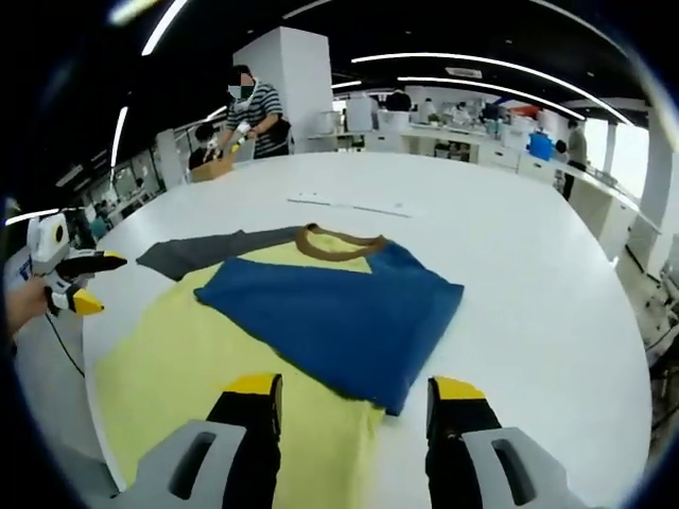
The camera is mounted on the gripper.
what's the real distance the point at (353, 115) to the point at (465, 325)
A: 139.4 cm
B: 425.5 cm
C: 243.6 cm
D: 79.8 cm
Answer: C: 243.6 cm
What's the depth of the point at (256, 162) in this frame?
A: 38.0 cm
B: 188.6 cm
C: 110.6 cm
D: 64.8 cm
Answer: C: 110.6 cm
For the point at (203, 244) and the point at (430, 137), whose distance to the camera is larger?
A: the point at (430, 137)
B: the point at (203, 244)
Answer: A: the point at (430, 137)
